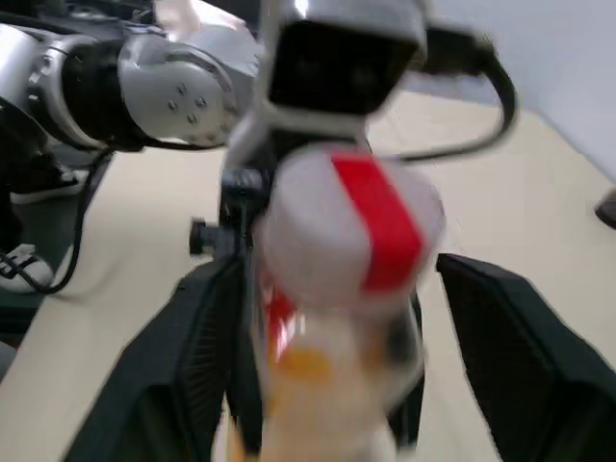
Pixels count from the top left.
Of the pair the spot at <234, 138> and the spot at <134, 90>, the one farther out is the spot at <134, 90>.
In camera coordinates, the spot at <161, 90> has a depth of 20.6 centimeters.
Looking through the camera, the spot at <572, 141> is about 71.4 centimeters away.
